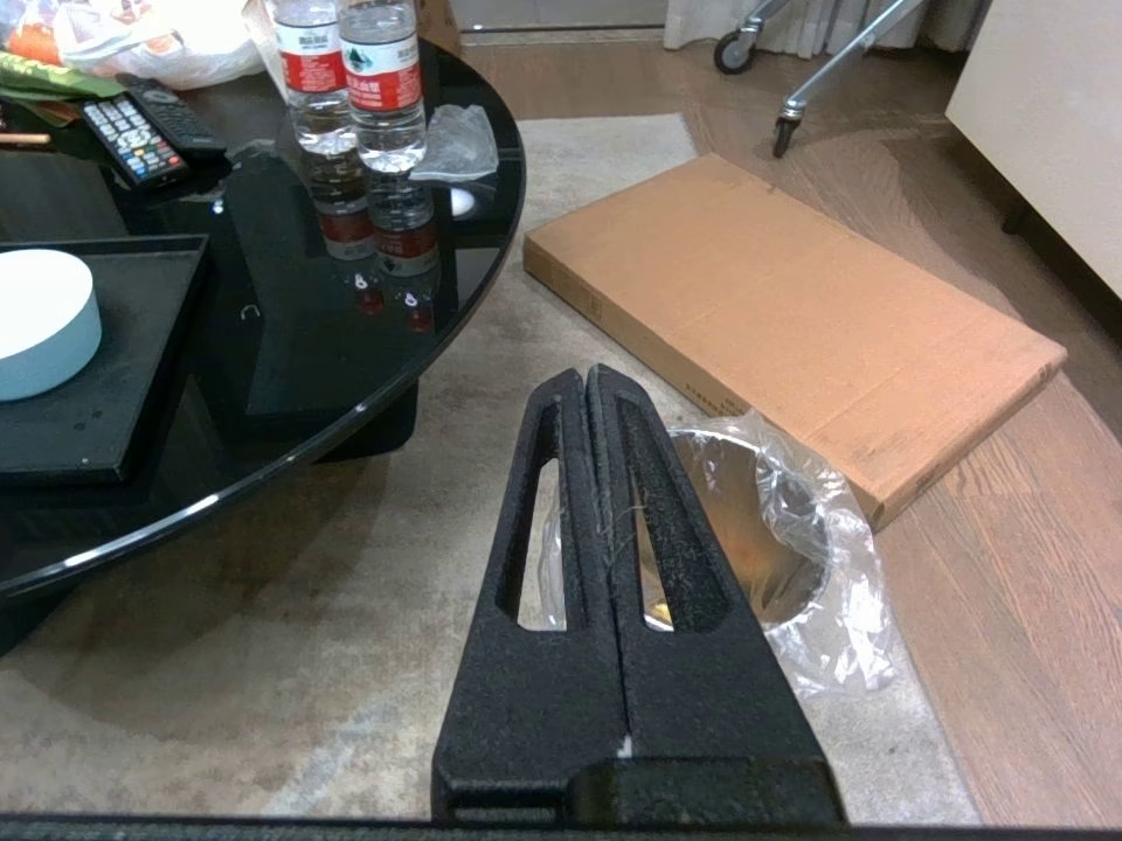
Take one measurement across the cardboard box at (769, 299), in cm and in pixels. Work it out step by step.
Actual size ≈ 69.6 cm
Edges: (617, 194), (976, 443)
Apparent size = √((976 - 617)² + (443 - 194)²) = 437 px
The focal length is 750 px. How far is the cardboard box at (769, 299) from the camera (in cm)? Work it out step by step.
Distance from the camera = focal length × actual size / apparent size = 750 × 69.6 / 437 = 119.5 cm
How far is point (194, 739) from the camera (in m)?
0.770
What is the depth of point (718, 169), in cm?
137.5
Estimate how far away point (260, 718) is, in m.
0.785
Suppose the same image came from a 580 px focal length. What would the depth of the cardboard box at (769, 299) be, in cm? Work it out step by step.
Distance from the camera = focal length × actual size / apparent size = 580 × 69.6 / 437 = 92.4 cm
